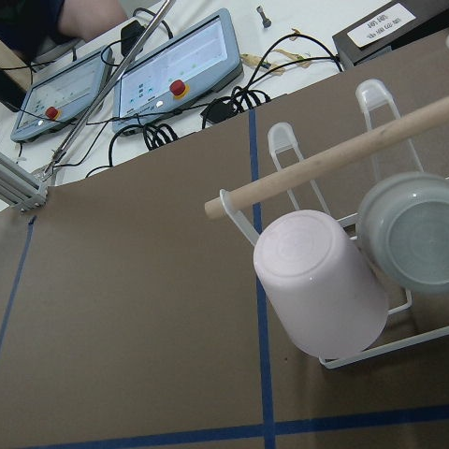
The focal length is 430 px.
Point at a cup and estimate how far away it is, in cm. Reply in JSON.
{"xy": [326, 296], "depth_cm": 24.6}
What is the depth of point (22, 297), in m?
0.627
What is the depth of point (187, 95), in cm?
81.2
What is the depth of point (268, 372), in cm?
39.3
